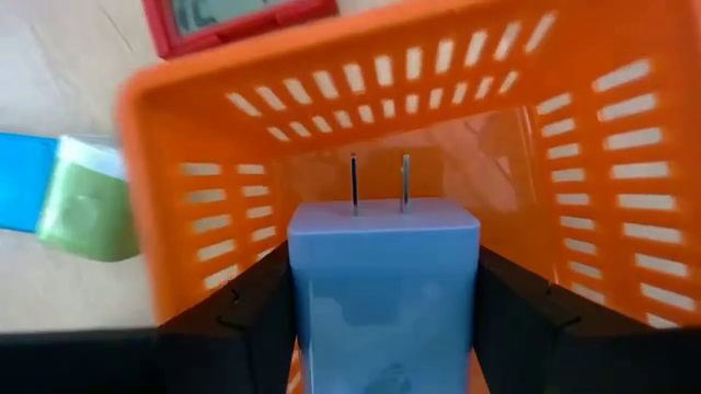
What's the camera depth reading for point (32, 22)? Answer in m.
0.139 meters
I need to know which is nearer the camera, point (546, 287) or point (49, 128).
point (546, 287)
Between point (222, 219) and point (32, 22), how far is it? Answer in m.
0.122 meters
What depth does the camera see point (144, 36) at? Answer in m.
0.133 meters
